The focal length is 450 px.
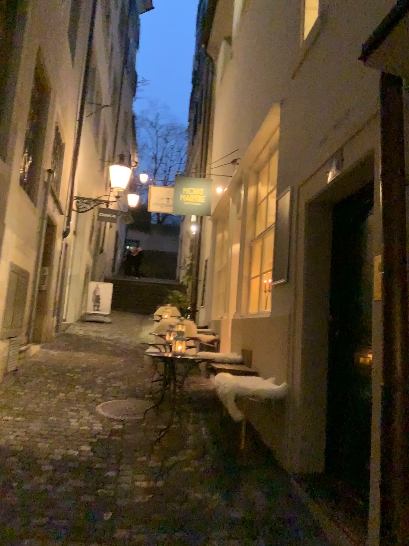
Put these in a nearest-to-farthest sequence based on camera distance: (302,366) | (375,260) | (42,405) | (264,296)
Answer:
(375,260), (302,366), (264,296), (42,405)

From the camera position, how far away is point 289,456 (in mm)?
3176

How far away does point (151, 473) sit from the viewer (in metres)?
3.16

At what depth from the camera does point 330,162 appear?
2.75 metres

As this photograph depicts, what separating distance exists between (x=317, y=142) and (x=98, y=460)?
8.95 feet

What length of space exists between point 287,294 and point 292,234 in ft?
1.48

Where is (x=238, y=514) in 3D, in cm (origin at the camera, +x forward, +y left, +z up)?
(264, -20, -144)

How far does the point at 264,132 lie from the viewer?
14.6ft

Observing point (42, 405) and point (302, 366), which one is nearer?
point (302, 366)

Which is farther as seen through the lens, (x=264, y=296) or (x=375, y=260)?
(x=264, y=296)

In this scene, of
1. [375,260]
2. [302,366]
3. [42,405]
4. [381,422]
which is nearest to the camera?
[381,422]

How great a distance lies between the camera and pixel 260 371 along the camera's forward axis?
387 centimetres

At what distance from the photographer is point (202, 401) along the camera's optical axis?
472 centimetres

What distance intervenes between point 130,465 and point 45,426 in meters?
0.98

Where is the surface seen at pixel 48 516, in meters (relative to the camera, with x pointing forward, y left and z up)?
(2.48, 0.85, -1.36)

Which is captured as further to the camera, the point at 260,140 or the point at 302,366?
the point at 260,140

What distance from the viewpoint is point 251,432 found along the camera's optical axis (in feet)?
12.1

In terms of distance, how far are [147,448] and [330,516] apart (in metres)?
1.63

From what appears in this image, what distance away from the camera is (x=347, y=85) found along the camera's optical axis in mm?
2602

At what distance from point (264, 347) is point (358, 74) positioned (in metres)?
2.25

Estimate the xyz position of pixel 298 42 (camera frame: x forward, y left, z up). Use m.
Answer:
(3.62, -0.76, 1.80)

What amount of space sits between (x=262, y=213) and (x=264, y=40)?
1834 millimetres

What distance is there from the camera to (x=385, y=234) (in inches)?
74.8
